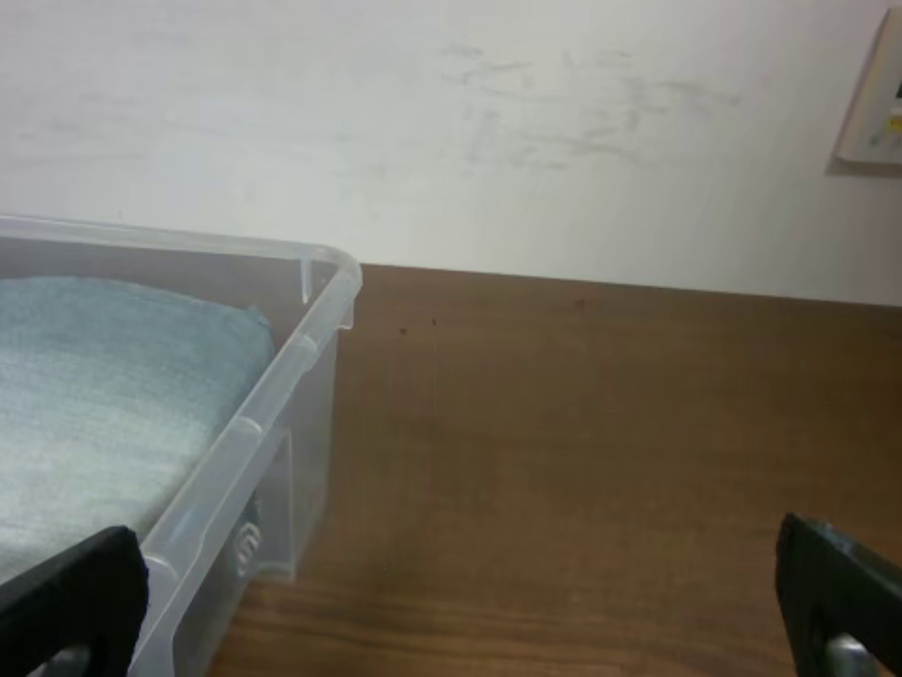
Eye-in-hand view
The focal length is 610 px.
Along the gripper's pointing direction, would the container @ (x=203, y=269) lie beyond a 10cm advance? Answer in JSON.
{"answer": true}
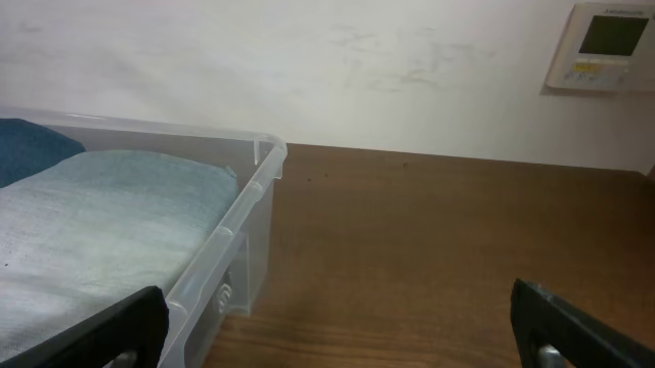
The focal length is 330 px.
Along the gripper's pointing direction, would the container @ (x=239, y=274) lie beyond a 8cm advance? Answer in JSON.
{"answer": true}
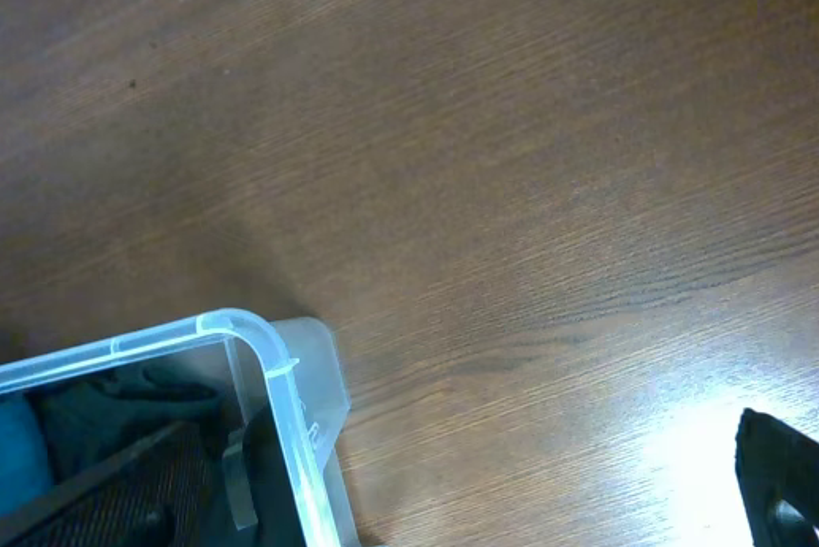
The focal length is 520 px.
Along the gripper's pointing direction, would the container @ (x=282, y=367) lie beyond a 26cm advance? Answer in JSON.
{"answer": false}
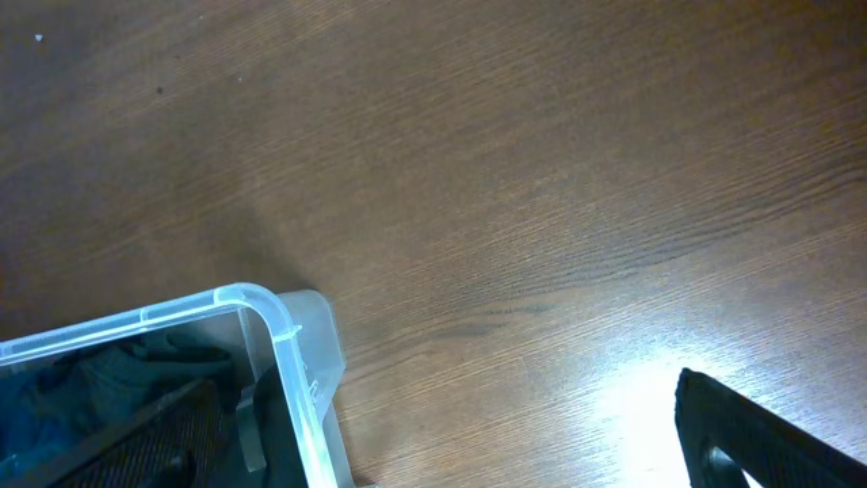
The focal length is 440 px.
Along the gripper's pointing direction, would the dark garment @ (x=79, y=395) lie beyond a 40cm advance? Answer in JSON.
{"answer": false}
